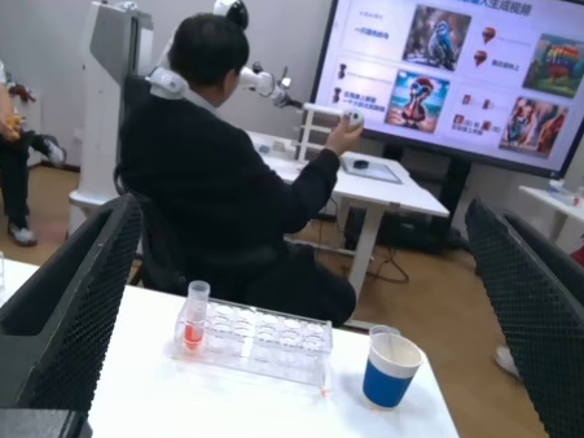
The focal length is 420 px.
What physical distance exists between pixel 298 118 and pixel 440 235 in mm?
1447

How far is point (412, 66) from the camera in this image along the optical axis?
2.902 metres

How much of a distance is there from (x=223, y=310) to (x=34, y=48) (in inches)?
138.18

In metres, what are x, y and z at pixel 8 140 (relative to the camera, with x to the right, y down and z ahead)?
(-1.413, -0.391, 2.024)

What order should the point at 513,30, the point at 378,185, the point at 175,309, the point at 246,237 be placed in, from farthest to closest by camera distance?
the point at 513,30 > the point at 378,185 > the point at 246,237 > the point at 175,309

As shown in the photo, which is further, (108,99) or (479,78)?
(479,78)

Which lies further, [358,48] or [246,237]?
[358,48]

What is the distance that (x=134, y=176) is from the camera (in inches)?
44.20

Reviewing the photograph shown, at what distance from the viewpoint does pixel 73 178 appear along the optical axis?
133.61 inches

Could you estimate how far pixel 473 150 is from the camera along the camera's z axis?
3.060m

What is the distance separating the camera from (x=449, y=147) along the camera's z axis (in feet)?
10.039

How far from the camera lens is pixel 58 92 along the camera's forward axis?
336.8cm

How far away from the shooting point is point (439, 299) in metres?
2.639

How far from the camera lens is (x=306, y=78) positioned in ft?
10.499

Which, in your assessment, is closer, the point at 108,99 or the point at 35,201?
the point at 108,99

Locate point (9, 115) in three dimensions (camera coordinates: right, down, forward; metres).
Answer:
(-1.435, -0.523, 2.067)

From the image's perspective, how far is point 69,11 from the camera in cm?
316.3

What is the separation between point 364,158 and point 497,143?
1067 millimetres

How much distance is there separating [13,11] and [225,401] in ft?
12.459

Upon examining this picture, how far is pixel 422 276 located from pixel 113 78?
228.4 cm

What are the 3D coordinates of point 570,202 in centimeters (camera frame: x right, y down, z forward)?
(169.8, -9.7, 262.9)

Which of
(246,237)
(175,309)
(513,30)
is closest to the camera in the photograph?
(175,309)

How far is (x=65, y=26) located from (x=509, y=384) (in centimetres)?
378.2
